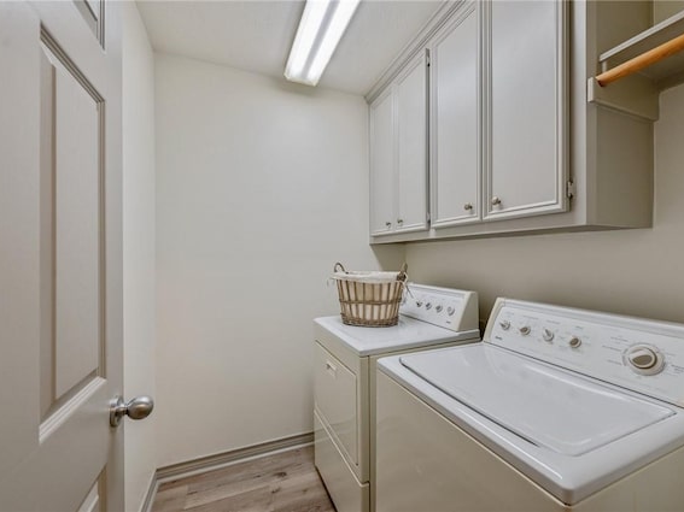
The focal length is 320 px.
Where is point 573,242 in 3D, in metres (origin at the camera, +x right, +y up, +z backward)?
(0.95, 0.05, -1.26)

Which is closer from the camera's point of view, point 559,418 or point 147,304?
point 559,418

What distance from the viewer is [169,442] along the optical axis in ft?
6.31

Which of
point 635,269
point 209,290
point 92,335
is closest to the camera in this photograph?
point 92,335

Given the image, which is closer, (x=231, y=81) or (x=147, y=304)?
(x=147, y=304)

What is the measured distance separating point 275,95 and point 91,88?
64.1 inches

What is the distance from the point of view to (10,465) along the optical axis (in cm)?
41

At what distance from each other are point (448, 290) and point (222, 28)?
1.79 metres

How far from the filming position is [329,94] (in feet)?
7.40

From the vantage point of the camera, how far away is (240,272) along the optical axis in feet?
6.78

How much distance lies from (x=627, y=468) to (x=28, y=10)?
4.00 feet

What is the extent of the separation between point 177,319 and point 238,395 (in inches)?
23.8

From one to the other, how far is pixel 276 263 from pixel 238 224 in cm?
34

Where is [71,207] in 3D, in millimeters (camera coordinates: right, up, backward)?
(-470, 84, -588)

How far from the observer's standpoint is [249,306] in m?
2.08

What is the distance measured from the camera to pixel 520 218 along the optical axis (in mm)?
1156

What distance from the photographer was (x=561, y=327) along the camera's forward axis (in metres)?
1.04

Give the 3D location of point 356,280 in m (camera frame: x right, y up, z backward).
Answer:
(0.08, -0.12, -1.62)

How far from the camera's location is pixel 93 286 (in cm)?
67

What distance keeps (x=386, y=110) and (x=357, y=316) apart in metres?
1.37

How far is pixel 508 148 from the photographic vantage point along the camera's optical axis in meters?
1.18

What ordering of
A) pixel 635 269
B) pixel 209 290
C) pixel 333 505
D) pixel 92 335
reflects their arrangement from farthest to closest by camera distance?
1. pixel 209 290
2. pixel 333 505
3. pixel 635 269
4. pixel 92 335
